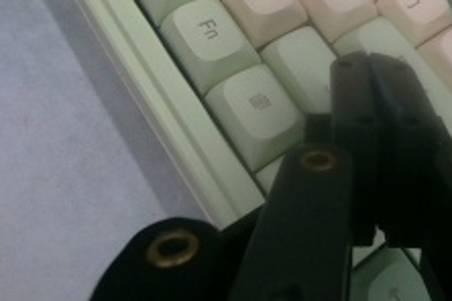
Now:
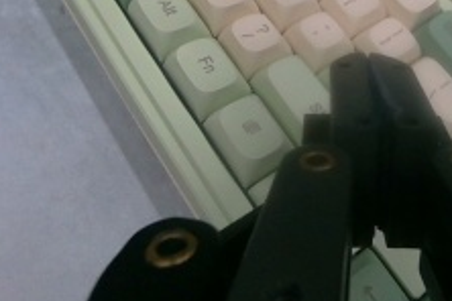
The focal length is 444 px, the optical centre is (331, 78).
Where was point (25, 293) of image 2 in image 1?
[6, 285]
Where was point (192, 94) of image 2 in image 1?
[192, 63]
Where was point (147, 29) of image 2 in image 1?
out of view
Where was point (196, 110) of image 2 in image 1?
[197, 82]
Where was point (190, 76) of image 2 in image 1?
[190, 42]
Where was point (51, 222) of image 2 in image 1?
[36, 205]
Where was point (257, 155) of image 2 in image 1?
[266, 135]
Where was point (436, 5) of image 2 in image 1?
out of view
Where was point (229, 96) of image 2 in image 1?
[234, 65]
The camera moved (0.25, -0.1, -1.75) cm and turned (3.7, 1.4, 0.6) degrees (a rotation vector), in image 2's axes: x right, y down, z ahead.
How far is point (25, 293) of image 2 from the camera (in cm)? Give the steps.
Same point in image 1: (6, 285)
Lens distortion: small
With the camera's turn undone = (6, 285) rotated by (-3.7, -1.4, -0.6) degrees = (-20, 329)
Disparity in x = -20 - 25 = -45 px
Pixels from centre = -20 - 331 = -351 px
Depth = (focal length * move right - pixels from centre * move ahead) / disparity = (444 * 0.25 - (-351) * (-1.75)) / (-45) = (111 - 614.25) / (-45) = -503.25 / (-45) = 11.2 cm
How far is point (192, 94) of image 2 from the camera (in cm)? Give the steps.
Same point in image 1: (192, 63)
Lens distortion: small
With the camera's turn undone = (192, 63) rotated by (-3.7, -1.4, -0.6) degrees = (180, 93)
Disparity in x = 180 - 192 = -12 px
Pixels from centre = 180 - 331 = -151 px
Depth = (focal length * move right - pixels from centre * move ahead) / disparity = (444 * 0.25 - (-151) * (-1.75)) / (-12) = (111 - 264.25) / (-12) = -153.25 / (-12) = 12.8 cm
